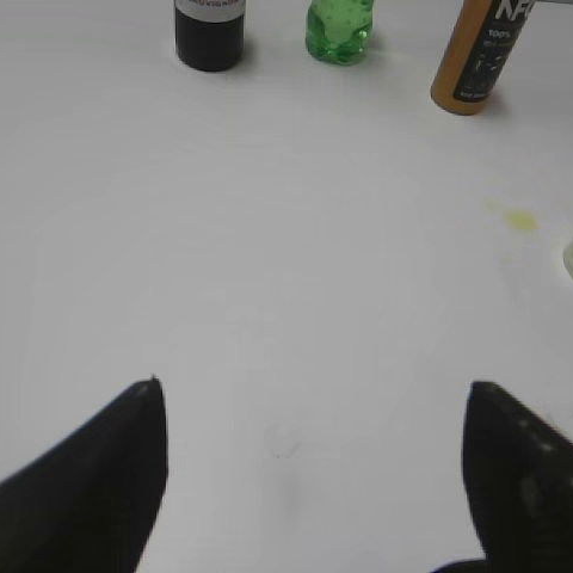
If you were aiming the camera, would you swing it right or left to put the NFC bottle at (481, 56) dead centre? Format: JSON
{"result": "right"}
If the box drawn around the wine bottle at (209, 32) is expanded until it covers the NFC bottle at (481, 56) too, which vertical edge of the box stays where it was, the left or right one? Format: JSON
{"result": "left"}
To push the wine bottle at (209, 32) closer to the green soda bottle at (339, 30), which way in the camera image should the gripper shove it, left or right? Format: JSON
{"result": "right"}
